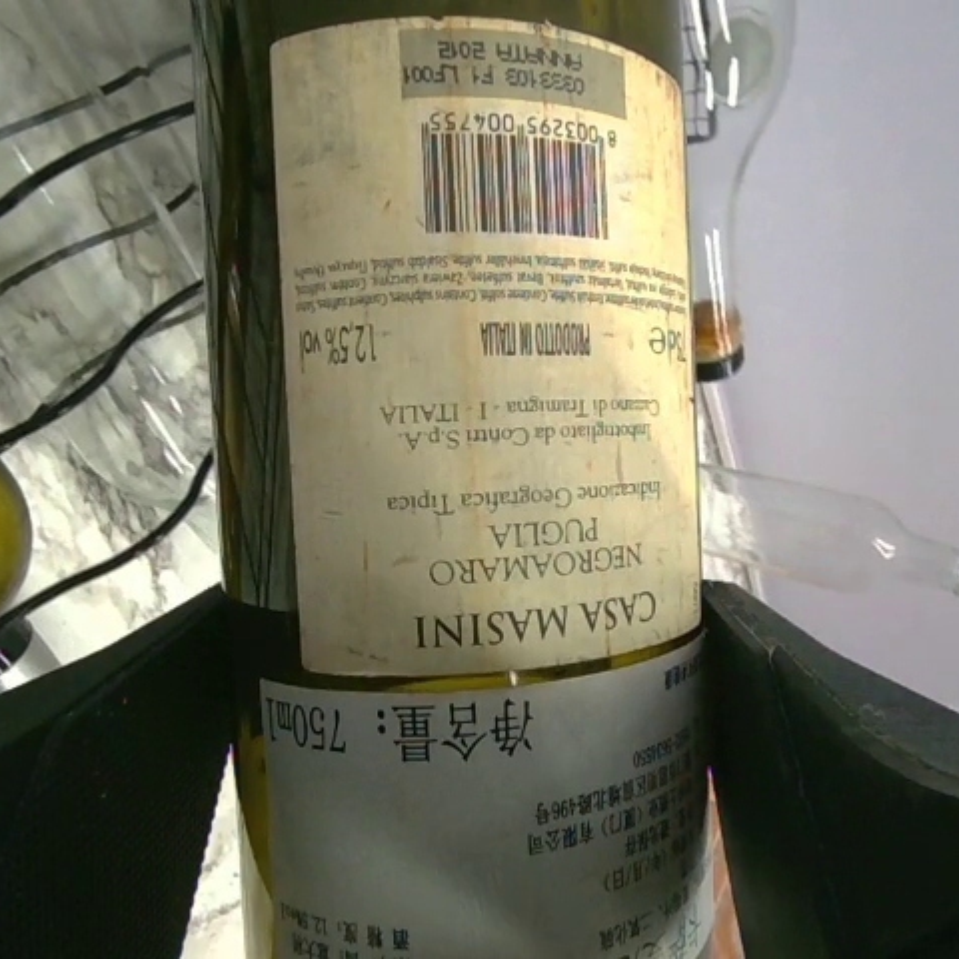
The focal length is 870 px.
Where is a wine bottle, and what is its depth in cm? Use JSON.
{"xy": [444, 134], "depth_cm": 10.2}
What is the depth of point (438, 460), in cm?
10.2
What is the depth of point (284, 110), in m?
0.105
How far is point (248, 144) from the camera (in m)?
0.108
